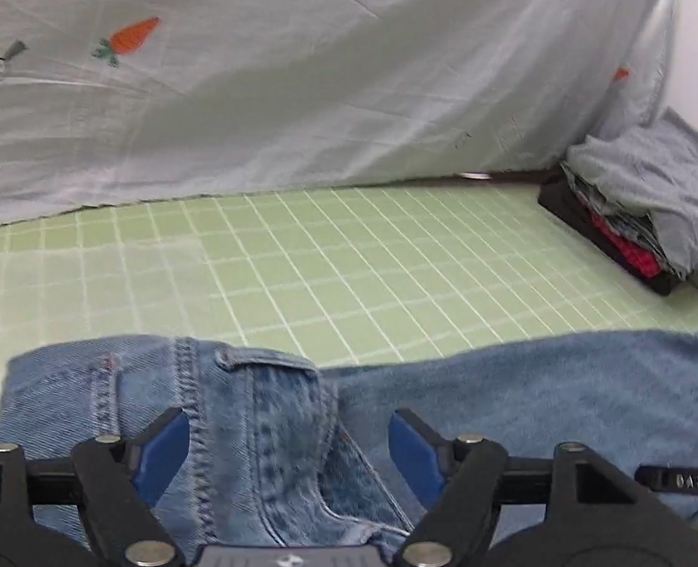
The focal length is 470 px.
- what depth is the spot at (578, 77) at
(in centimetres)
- 66 centimetres.
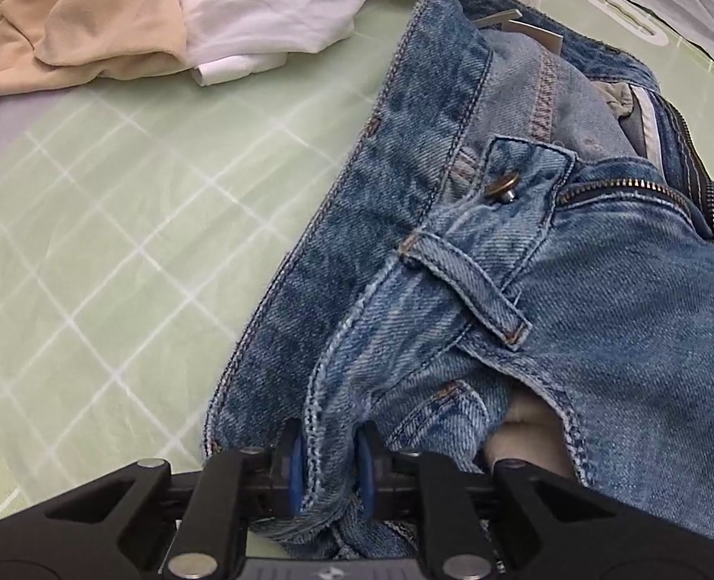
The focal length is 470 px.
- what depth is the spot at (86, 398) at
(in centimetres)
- 17 centimetres.
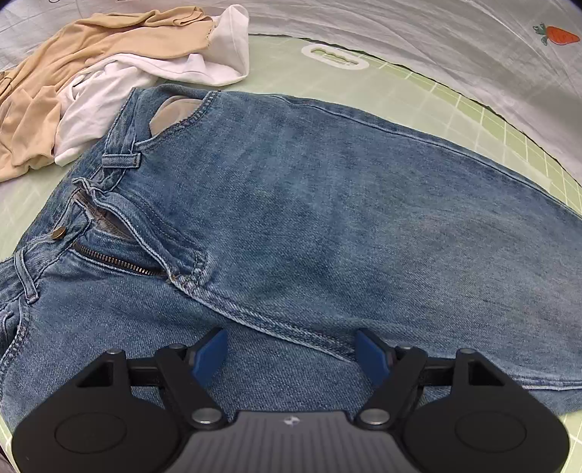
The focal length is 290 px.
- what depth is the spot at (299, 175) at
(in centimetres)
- 20 centimetres.
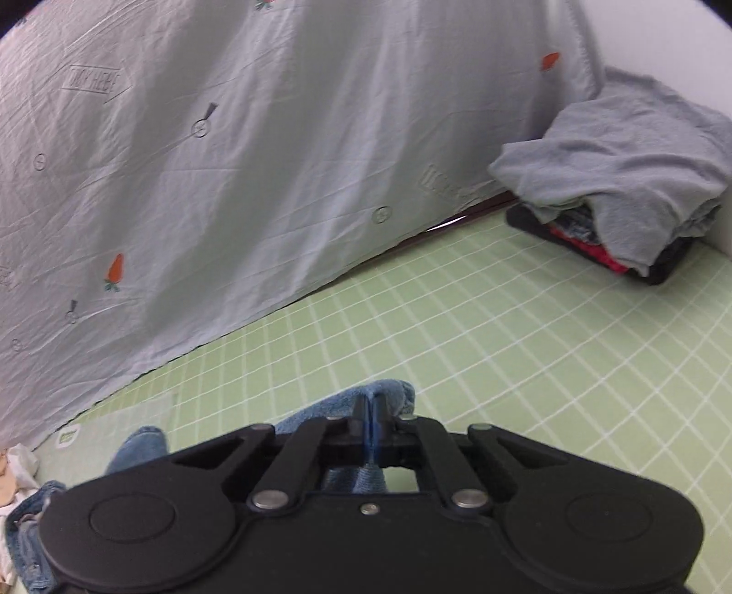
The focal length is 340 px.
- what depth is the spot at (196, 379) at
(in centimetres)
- 45 centimetres.
